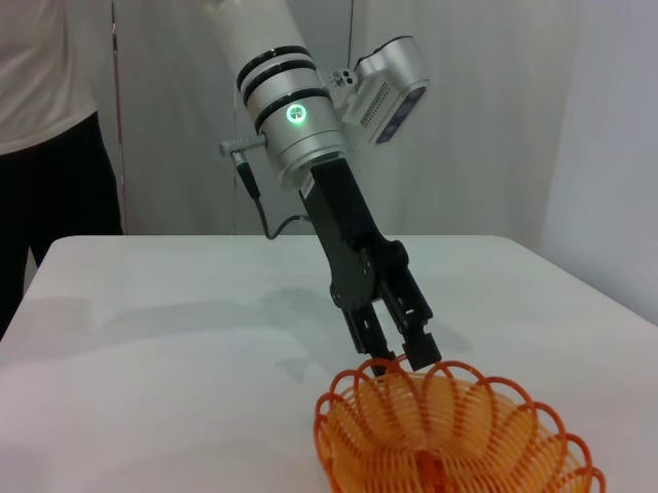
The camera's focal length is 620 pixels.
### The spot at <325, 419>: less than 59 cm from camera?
Yes

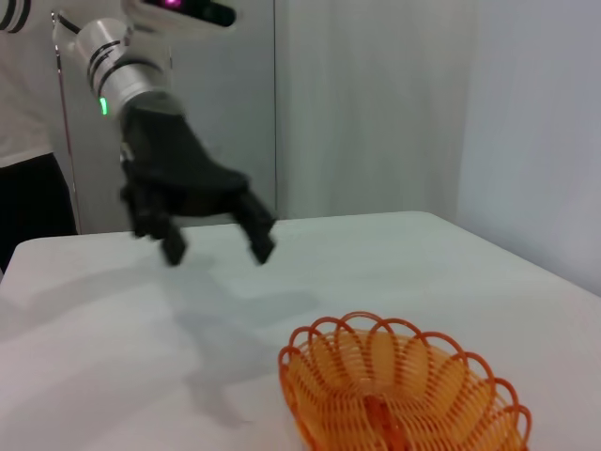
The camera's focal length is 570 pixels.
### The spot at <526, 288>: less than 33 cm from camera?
No

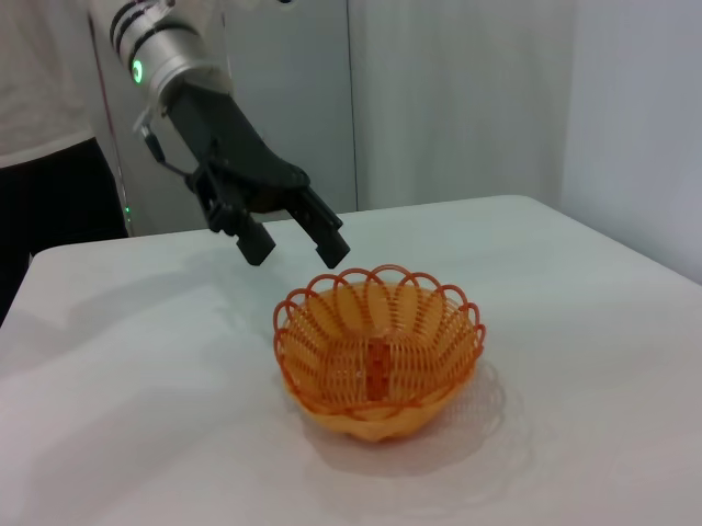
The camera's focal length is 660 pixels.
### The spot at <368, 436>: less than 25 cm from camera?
No

